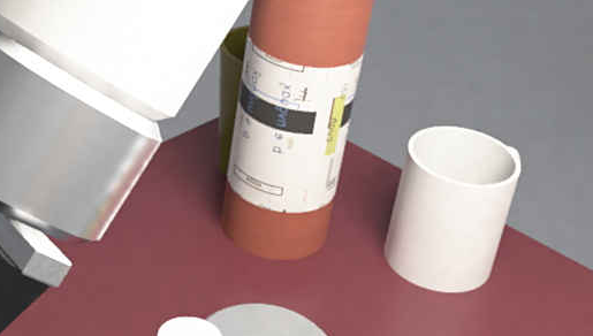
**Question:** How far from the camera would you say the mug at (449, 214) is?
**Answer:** 32.6 inches.

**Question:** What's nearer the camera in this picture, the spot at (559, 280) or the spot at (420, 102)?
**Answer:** The spot at (559, 280).

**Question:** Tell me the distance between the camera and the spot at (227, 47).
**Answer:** 36.2 inches.

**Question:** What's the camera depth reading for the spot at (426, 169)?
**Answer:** 32.5 inches.

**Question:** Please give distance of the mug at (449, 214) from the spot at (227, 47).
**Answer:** 8.4 inches.

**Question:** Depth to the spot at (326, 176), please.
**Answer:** 33.1 inches.

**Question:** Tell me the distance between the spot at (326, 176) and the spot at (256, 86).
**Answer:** 3.2 inches.

